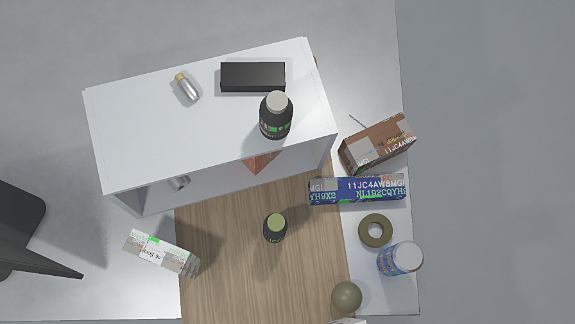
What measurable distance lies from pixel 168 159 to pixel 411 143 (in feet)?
1.522

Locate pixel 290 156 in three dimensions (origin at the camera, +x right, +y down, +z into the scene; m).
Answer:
(0.006, -0.011, 1.014)

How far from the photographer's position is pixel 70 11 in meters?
1.088

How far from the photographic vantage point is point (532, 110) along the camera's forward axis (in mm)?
1962

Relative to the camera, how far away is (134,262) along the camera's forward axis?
958 mm

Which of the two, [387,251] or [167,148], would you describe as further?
[387,251]

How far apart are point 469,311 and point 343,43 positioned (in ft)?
3.670

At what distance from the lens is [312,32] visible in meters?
1.105

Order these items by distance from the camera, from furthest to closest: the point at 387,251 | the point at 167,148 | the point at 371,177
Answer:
the point at 371,177
the point at 387,251
the point at 167,148

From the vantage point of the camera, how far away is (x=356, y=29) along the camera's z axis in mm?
1113

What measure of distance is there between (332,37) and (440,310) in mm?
1088

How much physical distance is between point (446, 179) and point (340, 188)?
1.015 meters

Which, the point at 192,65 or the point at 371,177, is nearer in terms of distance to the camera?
the point at 192,65

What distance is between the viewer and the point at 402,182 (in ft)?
3.233

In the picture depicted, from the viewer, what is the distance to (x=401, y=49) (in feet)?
6.571

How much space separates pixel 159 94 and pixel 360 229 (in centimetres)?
44.6

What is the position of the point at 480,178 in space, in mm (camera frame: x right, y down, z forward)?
(708, 60, 1879)

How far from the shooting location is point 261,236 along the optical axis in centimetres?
98.1

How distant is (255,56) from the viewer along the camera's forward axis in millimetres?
835

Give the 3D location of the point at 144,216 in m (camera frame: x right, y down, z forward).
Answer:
(-0.272, 0.104, 0.975)

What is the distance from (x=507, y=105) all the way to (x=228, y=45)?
1306mm

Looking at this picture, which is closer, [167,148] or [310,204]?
[167,148]

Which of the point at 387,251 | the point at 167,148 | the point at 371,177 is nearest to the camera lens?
the point at 167,148
